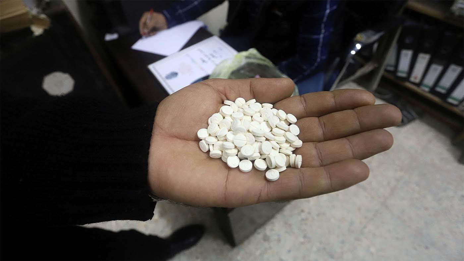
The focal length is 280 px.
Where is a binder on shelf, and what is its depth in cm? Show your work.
Location: (439, 61)
Opposite edges: (424, 90), (453, 32)
Apparent size = sqrt((453 - 424)^2 + (90 - 32)^2) = 65 px
Physical size: about 29.5 cm
Depth = focal length * physical size / apparent size = 280 * 29.5 / 65 = 127.1 cm
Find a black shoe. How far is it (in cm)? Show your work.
Location: (185, 238)
Opposite edges: (170, 247), (204, 226)
Apparent size = sqrt((204 - 170)^2 + (247 - 226)^2) = 40 px
Physical size: about 15.5 cm
Depth = focal length * physical size / apparent size = 280 * 15.5 / 40 = 108.5 cm
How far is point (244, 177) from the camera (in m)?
0.68
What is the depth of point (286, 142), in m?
0.74
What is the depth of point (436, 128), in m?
1.45
